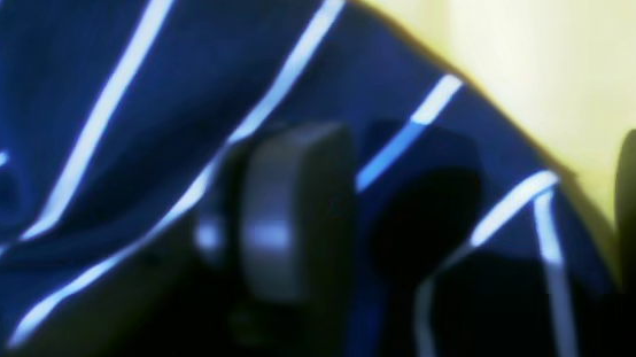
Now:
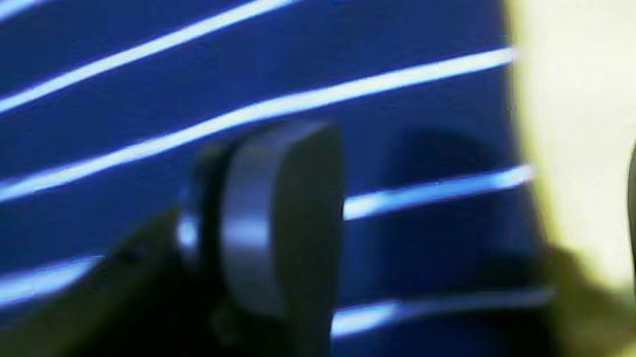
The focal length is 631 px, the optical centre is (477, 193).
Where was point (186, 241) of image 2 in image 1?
on the gripper
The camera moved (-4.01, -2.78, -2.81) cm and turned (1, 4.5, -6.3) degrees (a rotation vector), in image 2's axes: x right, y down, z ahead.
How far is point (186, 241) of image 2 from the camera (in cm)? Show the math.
Same point in image 1: it moves with the camera, so can't triangulate
Depth by eye ≈ 8.0 cm
